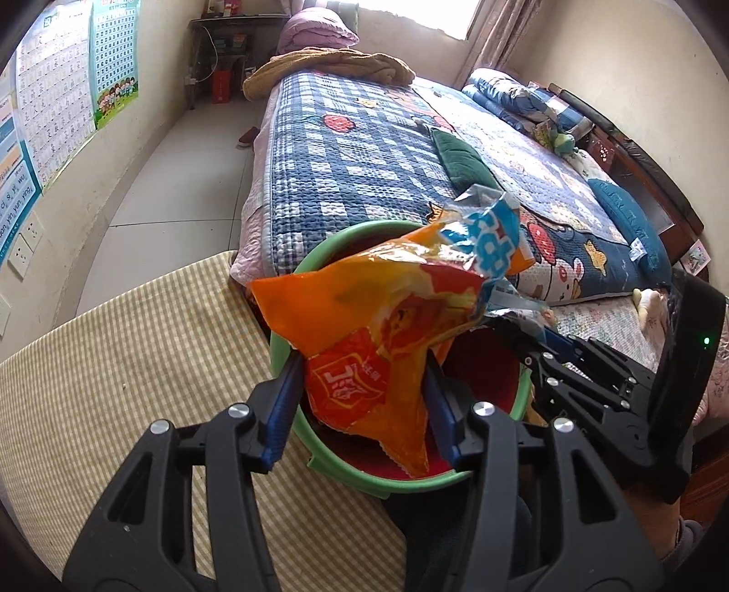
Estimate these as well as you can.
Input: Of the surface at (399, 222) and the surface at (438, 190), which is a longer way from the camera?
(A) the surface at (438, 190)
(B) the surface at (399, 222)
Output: (A)
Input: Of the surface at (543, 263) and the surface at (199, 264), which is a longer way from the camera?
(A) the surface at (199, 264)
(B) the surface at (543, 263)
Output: (B)
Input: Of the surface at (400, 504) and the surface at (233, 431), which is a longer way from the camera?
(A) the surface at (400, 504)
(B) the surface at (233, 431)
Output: (A)
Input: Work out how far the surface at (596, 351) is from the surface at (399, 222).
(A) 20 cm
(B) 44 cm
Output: (A)
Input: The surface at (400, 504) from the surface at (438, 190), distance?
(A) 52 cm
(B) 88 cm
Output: (A)
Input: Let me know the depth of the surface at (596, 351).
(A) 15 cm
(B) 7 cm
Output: (A)
